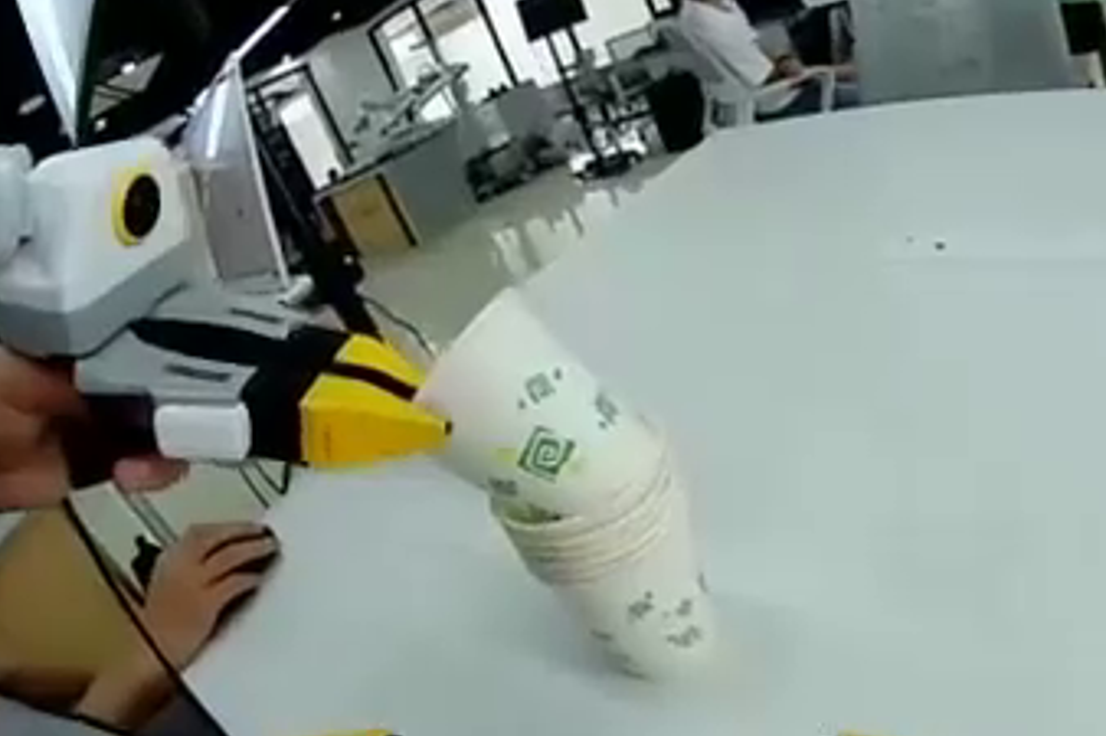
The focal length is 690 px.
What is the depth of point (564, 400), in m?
0.24
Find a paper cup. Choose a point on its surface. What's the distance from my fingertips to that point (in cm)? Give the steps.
Where the fingertips would meet: pixel (664, 690), depth ≈ 12.8 cm
Paper cup: pixel (541, 436), depth ≈ 23.3 cm
Ahead = object depth - fingertip depth = 23.3 - 12.8 = 10.5 cm
Right of the fingertips ≈ -3.4 cm
Down from the fingertips ≈ -4.6 cm
Straight-line distance = sqrt(ahead^2 + right^2 + down^2) = sqrt(10.5^2 + (-3.4)^2 + (-4.6)^2) = 12.0 cm
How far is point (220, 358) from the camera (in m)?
0.23
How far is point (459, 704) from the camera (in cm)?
32.5
